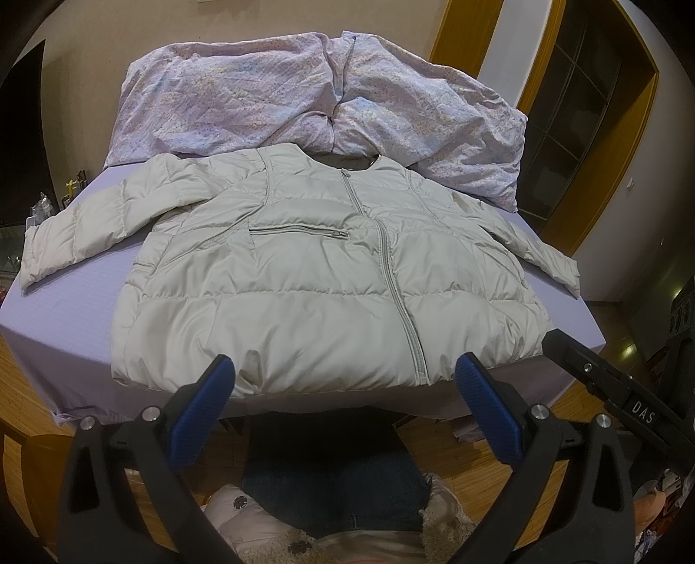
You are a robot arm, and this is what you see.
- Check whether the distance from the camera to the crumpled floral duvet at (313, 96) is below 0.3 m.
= no
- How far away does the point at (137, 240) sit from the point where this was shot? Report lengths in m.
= 0.286
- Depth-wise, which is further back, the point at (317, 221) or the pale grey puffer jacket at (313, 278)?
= point at (317, 221)
